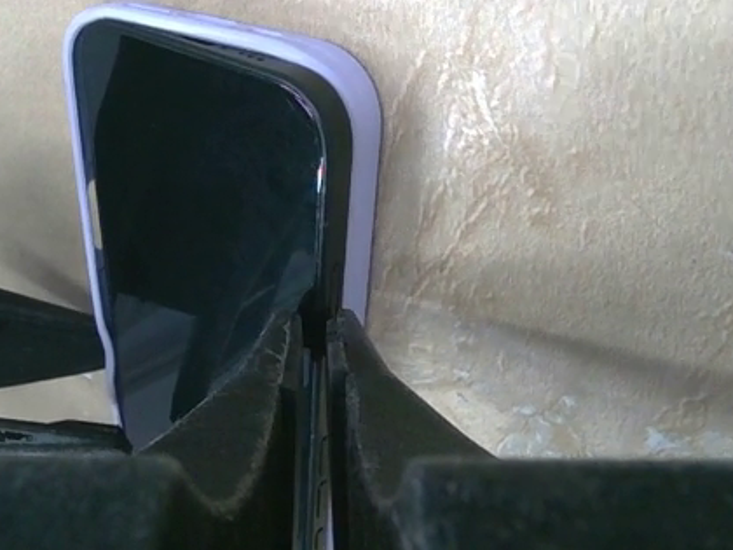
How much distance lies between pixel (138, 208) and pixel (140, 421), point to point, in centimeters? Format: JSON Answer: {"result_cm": 6.8}
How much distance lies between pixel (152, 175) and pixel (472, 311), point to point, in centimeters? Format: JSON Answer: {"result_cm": 7.7}
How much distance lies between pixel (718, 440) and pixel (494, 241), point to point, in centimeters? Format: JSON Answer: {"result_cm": 5.2}
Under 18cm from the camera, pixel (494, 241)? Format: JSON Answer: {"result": true}
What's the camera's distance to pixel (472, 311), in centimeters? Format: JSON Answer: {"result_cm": 15.2}
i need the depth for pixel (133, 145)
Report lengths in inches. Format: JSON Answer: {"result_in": 6.6}
